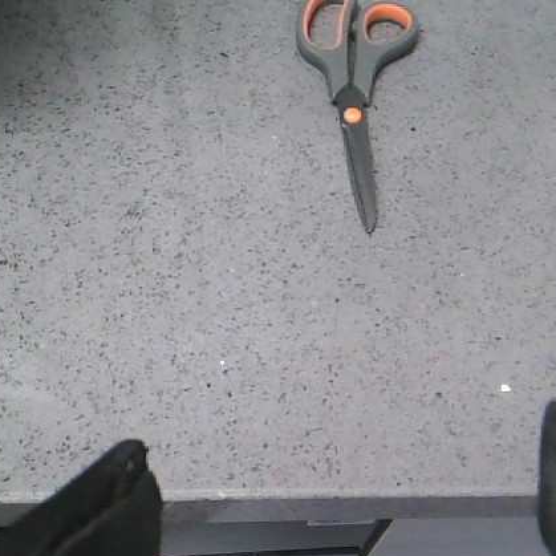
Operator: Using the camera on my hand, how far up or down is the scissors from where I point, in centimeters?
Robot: up 6.6
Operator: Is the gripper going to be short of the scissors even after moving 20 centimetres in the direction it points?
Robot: yes
